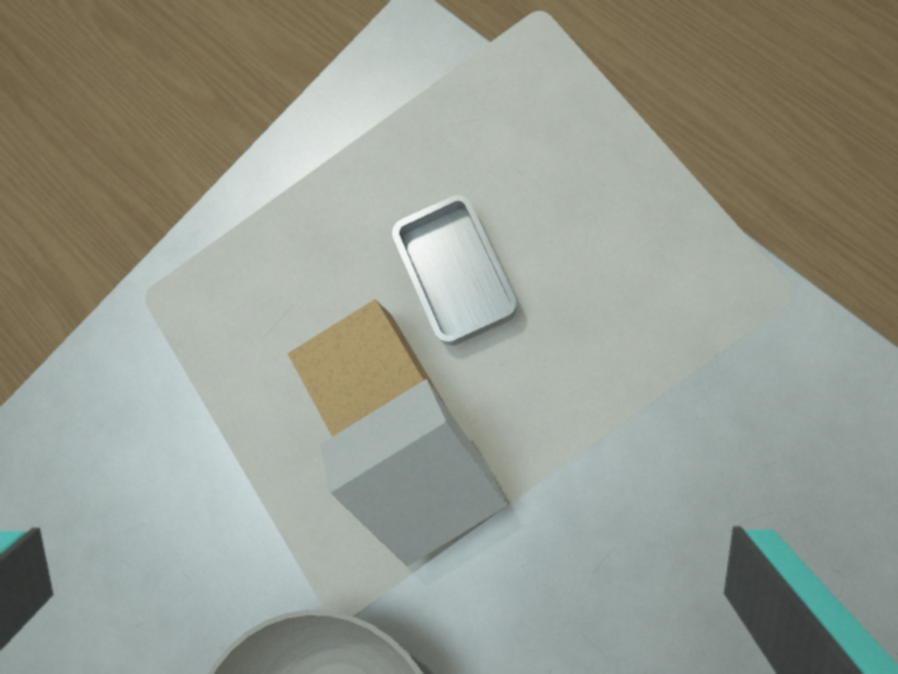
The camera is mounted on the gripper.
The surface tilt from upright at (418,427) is 50°.
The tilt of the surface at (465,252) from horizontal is 0°.
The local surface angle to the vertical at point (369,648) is 48°.
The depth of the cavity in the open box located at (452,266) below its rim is 1.7 cm.
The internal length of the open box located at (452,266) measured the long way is 8.7 cm.
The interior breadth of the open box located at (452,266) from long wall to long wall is 5.2 cm.
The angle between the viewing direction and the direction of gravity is 12°.
